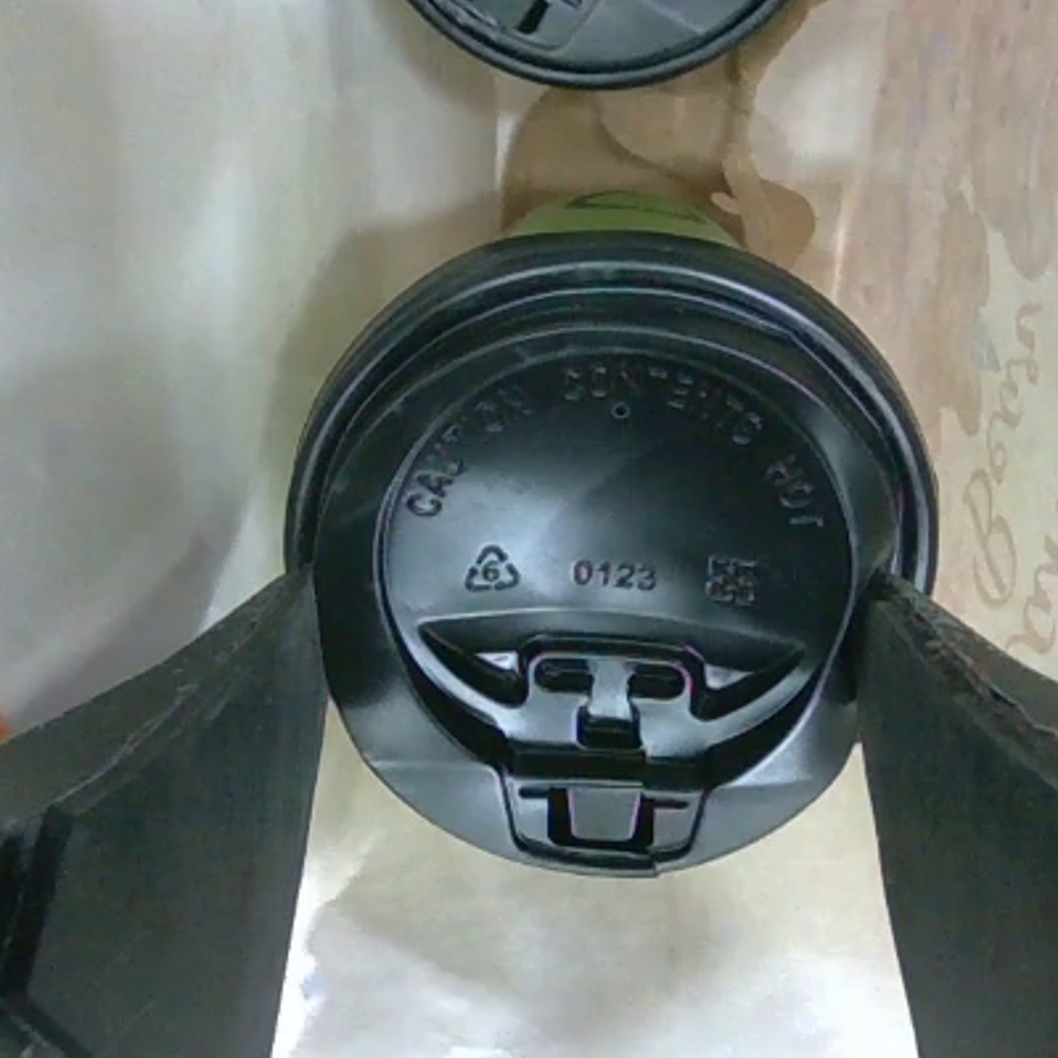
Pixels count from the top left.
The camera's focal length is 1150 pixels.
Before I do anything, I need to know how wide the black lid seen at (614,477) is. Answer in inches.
approximately 2.8 inches

